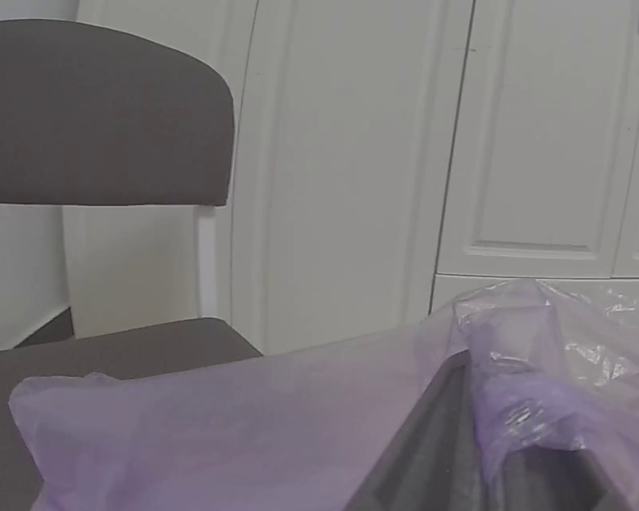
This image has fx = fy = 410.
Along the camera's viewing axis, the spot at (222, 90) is 22.1 inches out.
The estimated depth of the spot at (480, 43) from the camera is 25.2 inches.
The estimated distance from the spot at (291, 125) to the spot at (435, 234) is 13.4 inches.
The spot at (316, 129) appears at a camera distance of 29.3 inches.
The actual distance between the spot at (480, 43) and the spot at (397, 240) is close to 16.1 inches.
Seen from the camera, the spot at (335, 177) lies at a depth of 30.3 inches.
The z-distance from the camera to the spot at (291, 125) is 29.5 inches.
